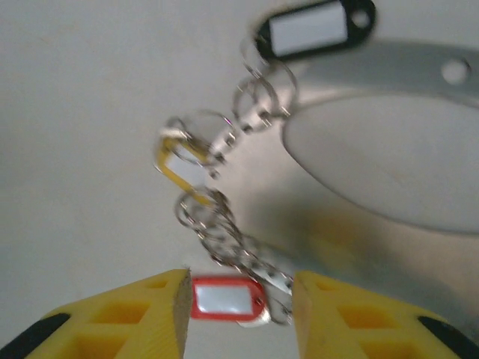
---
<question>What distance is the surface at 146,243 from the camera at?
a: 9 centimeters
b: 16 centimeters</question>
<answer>b</answer>
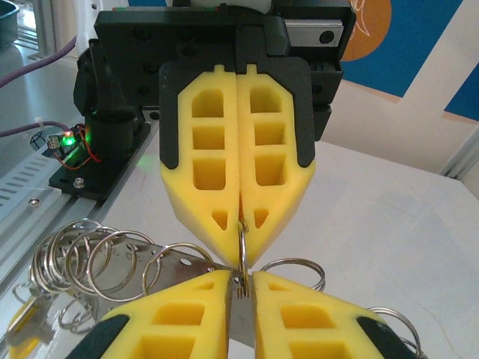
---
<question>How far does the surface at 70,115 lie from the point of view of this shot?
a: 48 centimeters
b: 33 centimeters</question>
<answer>a</answer>
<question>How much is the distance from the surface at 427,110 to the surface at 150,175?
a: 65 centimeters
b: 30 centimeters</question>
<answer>a</answer>
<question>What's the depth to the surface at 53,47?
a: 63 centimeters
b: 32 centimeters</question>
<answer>a</answer>
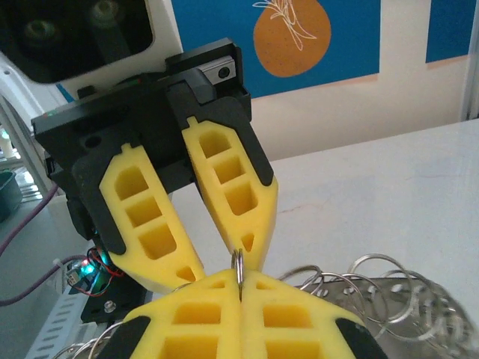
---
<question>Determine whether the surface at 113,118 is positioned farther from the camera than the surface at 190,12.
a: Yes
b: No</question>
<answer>b</answer>
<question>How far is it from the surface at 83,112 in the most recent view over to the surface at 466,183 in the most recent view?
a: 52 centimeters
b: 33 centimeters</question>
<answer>a</answer>
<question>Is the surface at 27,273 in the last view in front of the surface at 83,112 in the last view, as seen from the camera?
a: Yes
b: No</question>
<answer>b</answer>
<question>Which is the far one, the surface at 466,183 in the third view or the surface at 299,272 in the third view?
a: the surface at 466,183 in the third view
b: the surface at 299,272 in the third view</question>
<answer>a</answer>
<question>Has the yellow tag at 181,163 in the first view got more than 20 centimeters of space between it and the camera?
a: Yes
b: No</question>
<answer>b</answer>
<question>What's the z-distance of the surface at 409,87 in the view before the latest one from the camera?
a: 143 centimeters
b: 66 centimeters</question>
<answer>b</answer>
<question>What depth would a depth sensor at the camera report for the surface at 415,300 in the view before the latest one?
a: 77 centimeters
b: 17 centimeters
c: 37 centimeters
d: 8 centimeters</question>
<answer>c</answer>
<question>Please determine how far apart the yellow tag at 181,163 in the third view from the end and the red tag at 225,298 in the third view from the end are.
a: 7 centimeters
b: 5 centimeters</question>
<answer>a</answer>
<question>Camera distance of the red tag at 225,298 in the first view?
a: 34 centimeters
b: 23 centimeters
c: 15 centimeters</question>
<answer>c</answer>
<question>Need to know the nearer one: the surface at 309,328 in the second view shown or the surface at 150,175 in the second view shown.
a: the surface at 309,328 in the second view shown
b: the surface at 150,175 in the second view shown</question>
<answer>a</answer>
